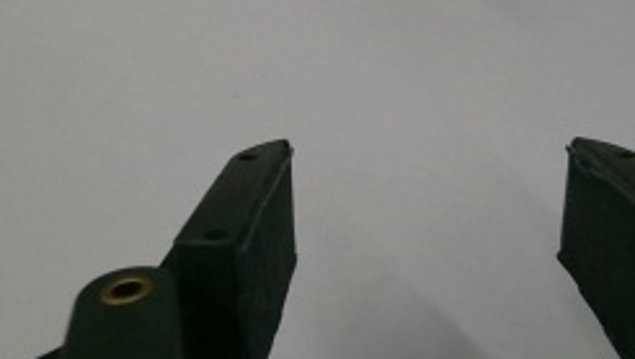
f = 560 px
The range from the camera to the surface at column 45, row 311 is 15.4 centimeters.
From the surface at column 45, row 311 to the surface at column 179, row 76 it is 9.1 centimeters.
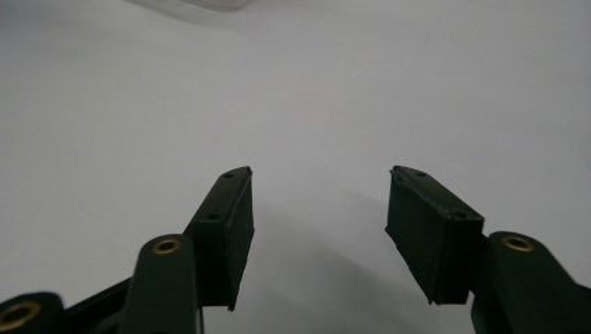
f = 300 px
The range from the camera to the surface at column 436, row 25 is 26.2 centimeters.
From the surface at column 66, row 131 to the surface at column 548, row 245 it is 25.6 centimeters.
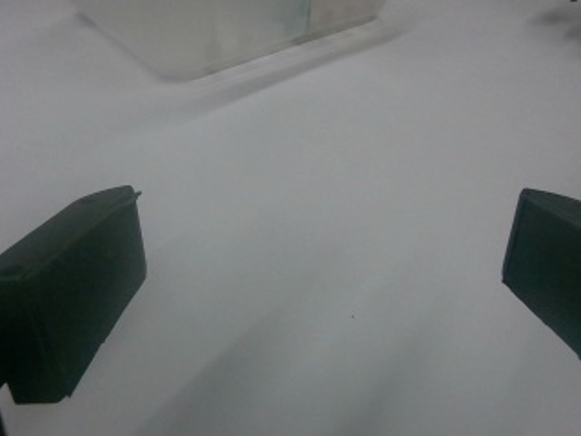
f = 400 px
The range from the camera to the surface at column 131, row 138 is 19.4 centimeters.
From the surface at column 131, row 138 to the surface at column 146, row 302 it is 9.5 centimeters.
